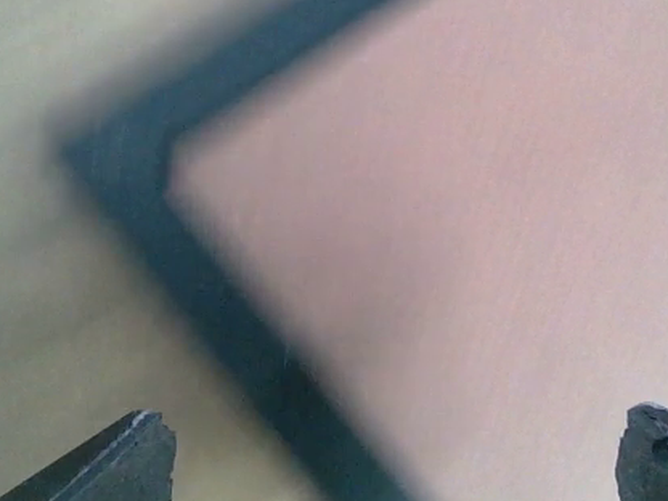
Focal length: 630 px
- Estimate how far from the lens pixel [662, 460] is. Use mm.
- approx. 78mm
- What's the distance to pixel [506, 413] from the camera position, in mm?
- approx. 162mm
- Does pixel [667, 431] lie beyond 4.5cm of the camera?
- yes
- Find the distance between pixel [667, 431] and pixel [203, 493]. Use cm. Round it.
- approx. 11cm
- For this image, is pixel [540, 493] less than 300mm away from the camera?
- yes
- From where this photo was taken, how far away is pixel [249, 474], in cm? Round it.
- approx. 15cm
